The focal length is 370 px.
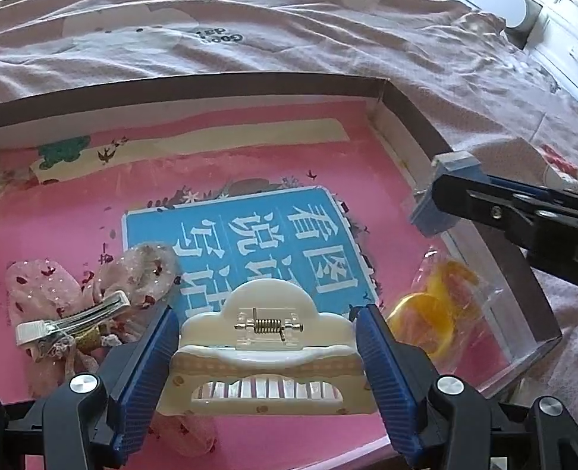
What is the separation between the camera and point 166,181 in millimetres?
203

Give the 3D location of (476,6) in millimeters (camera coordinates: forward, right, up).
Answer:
(1263, 867, 1017)

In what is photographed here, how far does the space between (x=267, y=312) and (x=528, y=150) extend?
1.045 ft

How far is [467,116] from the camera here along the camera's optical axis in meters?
0.30

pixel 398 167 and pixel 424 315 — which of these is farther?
pixel 398 167

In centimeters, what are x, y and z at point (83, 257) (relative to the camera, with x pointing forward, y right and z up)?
(16.2, -10.2, -1.2)

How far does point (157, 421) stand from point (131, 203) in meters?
0.12

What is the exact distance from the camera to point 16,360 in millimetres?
124

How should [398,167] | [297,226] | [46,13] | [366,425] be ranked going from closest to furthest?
1. [366,425]
2. [297,226]
3. [398,167]
4. [46,13]

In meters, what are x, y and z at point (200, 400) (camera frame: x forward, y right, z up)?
(0.104, -0.027, -0.052)

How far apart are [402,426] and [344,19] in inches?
17.94

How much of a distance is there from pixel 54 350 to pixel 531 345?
0.23 m

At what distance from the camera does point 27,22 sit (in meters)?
0.30

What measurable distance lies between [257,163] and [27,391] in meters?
0.18

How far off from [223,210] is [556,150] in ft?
1.28

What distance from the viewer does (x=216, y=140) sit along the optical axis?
0.23 m

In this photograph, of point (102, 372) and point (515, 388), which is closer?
point (102, 372)

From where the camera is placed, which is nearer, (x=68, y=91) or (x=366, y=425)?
(x=366, y=425)

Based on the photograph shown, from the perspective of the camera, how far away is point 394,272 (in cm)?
20.1

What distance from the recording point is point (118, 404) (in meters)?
0.07

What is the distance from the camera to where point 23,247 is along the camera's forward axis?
0.513ft

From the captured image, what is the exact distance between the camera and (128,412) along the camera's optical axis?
0.07 m

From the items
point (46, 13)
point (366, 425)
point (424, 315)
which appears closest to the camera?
point (366, 425)
